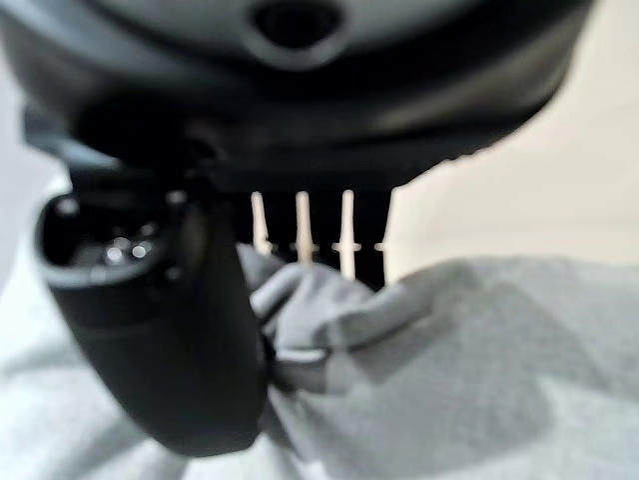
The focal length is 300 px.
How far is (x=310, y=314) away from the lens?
4.15 inches

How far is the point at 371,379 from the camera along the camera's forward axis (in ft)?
0.327

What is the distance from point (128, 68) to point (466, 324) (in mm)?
114

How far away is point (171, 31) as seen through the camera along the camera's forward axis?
4.1 cm

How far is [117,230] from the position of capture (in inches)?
2.29

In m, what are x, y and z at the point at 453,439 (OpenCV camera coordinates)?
(0.043, 0.059, 0.095)

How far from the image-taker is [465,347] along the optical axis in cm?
10.3

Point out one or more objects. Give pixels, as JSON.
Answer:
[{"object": "cloth", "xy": [439, 360]}]

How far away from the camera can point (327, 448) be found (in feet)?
0.315

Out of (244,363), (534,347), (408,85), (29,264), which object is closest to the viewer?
(408,85)

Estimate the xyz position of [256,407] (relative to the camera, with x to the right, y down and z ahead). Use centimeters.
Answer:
(-1.7, 4.2, 8.1)

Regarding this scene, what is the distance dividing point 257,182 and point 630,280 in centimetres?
14.1

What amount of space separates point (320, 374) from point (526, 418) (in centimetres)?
6.6

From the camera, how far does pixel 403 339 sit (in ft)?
0.343

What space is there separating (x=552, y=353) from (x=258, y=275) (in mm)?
108

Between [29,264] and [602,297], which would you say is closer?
[602,297]

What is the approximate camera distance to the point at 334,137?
0.173 feet

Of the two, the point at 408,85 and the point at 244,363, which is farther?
the point at 244,363
